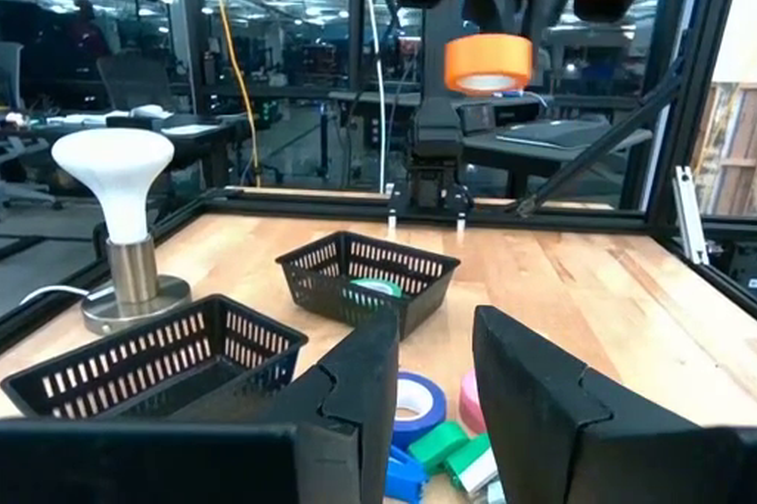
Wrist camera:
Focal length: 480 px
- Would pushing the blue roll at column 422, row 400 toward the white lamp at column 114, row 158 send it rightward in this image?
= no
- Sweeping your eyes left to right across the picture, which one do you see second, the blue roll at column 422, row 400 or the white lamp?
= the blue roll
